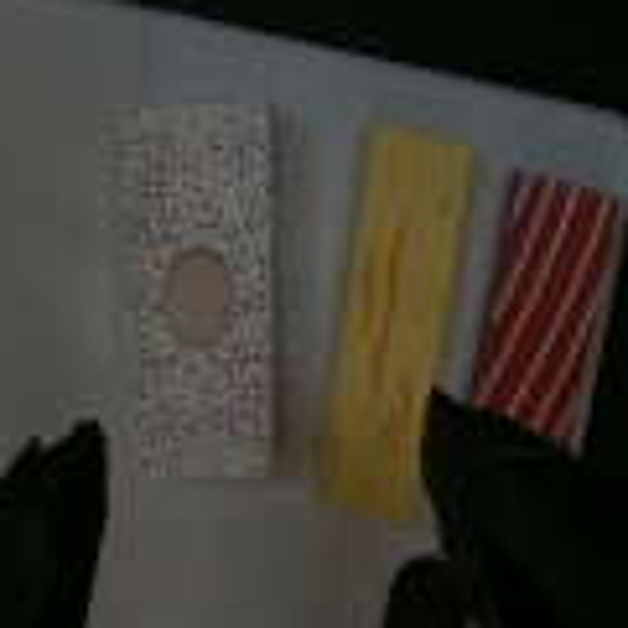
[INFO] 3D distance between the yellow strip seen at (x=397, y=319) and the white rice block seen at (x=194, y=293): 5 centimetres
[INFO] depth to pixel (x=557, y=158): 21 centimetres
[INFO] the yellow strip seen at (x=397, y=319) z-depth: 21 centimetres
[INFO] sensor-to-pixel (x=272, y=262) distance: 20 centimetres
[INFO] the red striped strip seen at (x=563, y=298) observed depth: 21 centimetres
[INFO] the white rice block seen at (x=194, y=293) camera distance: 20 centimetres
